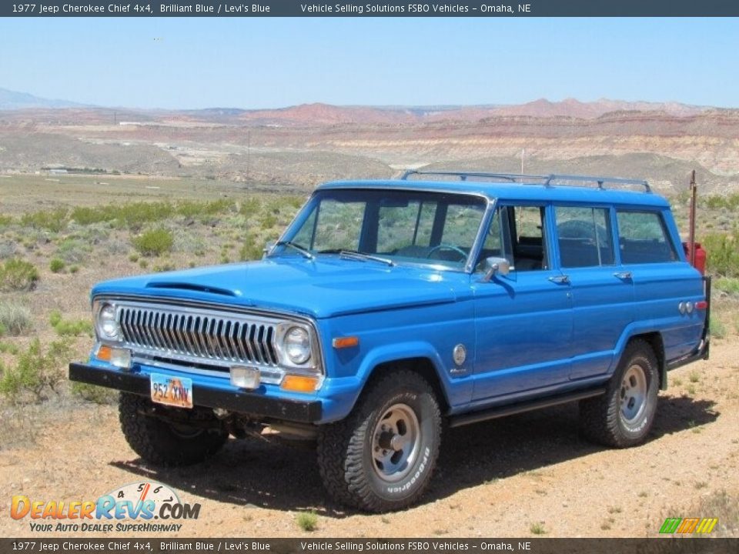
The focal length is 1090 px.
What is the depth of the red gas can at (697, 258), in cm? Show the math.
Edges: (682, 242), (704, 273)
Physical size ≈ 34.4 cm
Size in the image = sqrt((704 - 682)^2 + (273 - 242)^2) = 38 px
Depth = focal length * physical size / size in the image = 1090 * 34.4 / 38 = 986.7 cm
